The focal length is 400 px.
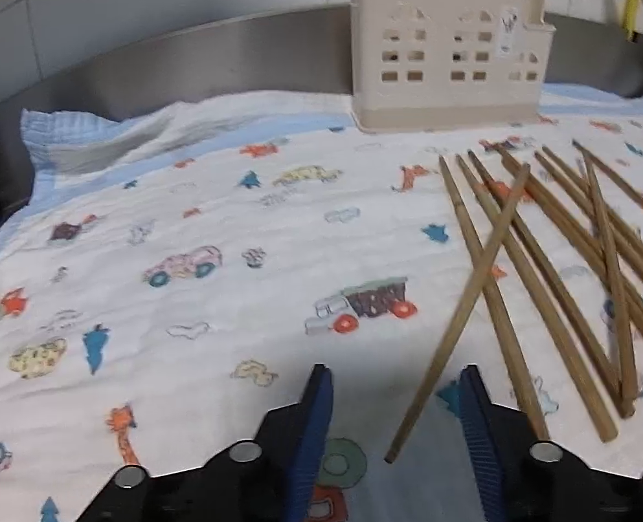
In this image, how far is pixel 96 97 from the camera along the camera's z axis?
35.0 cm

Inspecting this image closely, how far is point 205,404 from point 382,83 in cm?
28.5

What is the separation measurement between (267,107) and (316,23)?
98mm

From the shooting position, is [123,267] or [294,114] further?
[294,114]

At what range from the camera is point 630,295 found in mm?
170

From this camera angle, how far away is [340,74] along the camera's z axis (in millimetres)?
388

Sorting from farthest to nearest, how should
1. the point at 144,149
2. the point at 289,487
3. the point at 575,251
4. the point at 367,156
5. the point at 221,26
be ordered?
the point at 144,149 > the point at 221,26 > the point at 367,156 > the point at 575,251 > the point at 289,487

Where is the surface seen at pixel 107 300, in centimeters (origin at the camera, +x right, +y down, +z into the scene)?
(-13.3, 2.2, 21.9)

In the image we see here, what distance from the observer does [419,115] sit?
33.9 cm

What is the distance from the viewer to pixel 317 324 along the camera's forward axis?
0.620ft

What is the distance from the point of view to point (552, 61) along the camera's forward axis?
41.5 cm

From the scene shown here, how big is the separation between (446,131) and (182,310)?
274 mm

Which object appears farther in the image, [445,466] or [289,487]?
[445,466]

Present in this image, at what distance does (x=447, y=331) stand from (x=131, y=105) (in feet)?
1.236

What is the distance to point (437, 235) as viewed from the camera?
22.9 centimetres

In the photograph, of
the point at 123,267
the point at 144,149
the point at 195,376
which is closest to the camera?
the point at 195,376

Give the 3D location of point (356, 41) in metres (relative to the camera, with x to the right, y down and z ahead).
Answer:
(0.023, -0.190, 0.309)

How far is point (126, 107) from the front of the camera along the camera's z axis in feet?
1.196

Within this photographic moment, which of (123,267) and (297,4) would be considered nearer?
(123,267)

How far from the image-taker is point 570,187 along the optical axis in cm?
25.1

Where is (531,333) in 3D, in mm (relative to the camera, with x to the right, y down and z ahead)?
(99, 35, 169)

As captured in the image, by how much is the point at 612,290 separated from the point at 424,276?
4.16 inches

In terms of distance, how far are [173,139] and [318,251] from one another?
0.765 ft
